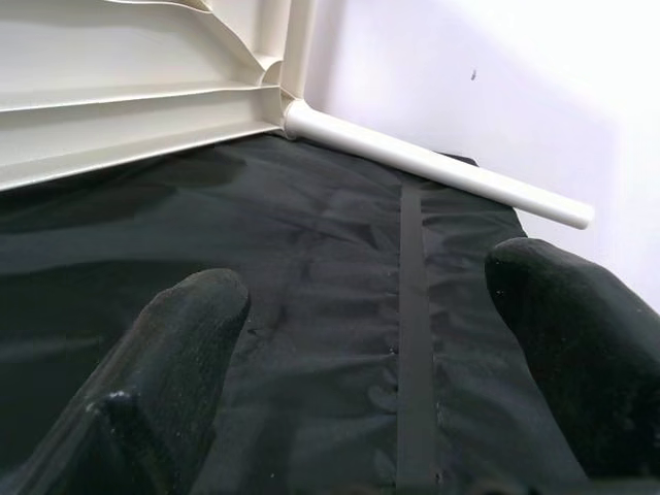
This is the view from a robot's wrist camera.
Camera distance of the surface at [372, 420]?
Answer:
Depth: 179mm.
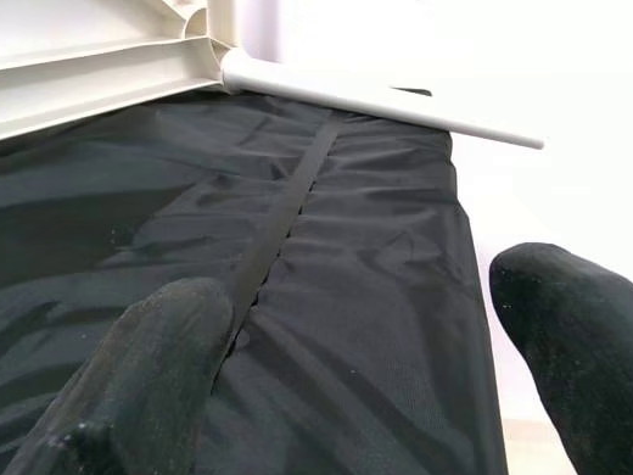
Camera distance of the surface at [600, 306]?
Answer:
Depth: 72mm.
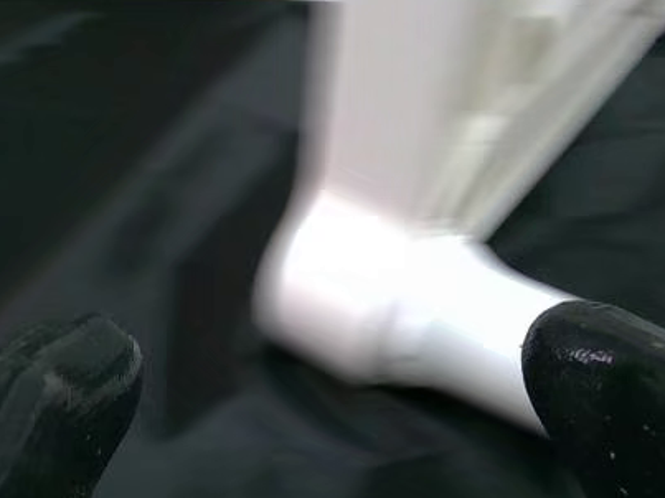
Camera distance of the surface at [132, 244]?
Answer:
Depth: 230mm.
